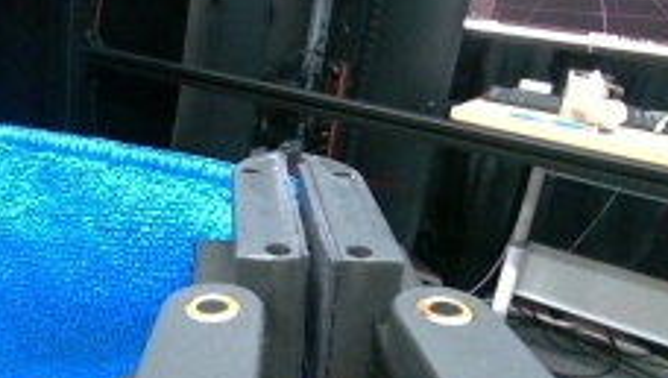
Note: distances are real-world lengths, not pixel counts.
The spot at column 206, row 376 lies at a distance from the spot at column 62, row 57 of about 5.1 feet.
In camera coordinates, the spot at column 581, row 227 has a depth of 6.1 feet.
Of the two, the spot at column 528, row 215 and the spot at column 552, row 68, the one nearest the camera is the spot at column 528, row 215.
